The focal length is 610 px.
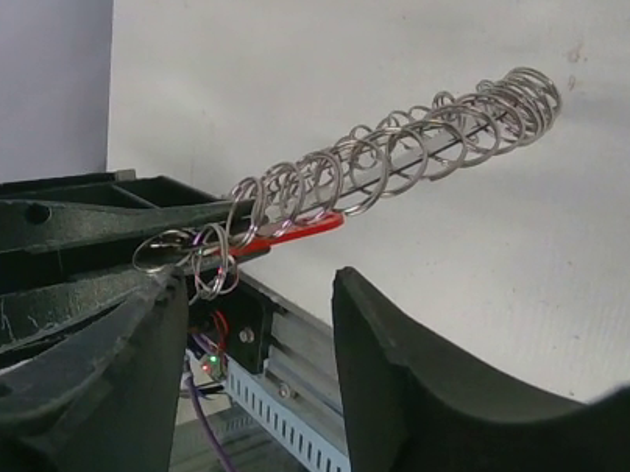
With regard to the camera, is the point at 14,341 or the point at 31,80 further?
the point at 31,80

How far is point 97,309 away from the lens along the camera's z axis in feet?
0.71

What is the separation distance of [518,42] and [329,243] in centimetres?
18.6

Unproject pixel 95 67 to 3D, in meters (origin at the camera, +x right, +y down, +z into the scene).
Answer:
(-0.274, -0.211, 0.730)

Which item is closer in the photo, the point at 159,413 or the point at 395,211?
the point at 159,413

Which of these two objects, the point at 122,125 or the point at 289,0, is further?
the point at 122,125

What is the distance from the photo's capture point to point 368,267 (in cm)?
41.1

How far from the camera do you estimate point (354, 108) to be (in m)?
0.40

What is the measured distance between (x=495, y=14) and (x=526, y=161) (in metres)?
0.08

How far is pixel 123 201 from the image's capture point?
9.54 inches

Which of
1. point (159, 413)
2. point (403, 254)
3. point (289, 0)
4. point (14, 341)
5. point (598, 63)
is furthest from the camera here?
point (289, 0)

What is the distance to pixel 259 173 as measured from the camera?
0.49 meters

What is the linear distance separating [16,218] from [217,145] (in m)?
0.33

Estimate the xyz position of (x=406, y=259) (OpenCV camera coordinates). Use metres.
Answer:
(0.056, 0.014, 0.385)

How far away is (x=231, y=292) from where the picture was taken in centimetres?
53.0

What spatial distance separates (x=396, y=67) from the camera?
0.37 m

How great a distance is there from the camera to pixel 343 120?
1.351 feet

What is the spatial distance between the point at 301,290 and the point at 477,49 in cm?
22.1

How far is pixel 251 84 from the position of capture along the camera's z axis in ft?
1.59

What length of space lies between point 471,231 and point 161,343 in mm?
265

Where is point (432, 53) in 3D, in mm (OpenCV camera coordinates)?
(68, -106, 352)

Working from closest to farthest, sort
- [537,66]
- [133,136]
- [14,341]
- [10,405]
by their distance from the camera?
[10,405]
[14,341]
[537,66]
[133,136]

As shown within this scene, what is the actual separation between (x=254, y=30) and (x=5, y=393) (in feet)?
1.46
